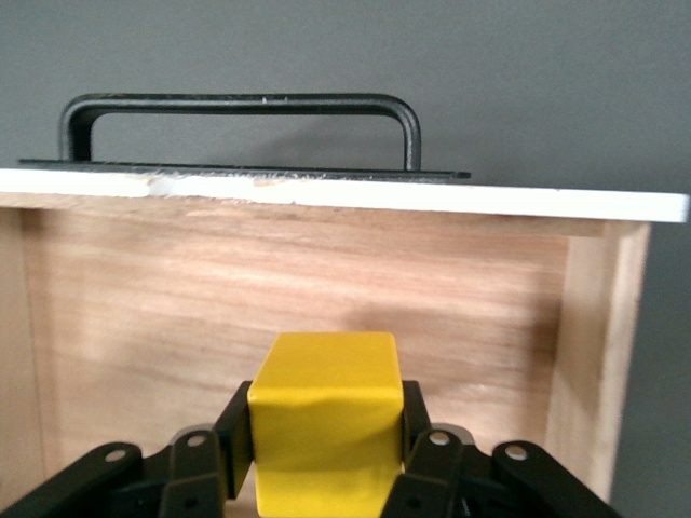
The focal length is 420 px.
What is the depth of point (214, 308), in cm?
22.5
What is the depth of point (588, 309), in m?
0.18
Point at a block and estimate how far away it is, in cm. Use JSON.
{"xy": [325, 396], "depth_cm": 13.2}
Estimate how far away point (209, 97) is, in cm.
17.4
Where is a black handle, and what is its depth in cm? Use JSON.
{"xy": [78, 119], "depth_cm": 18.6}
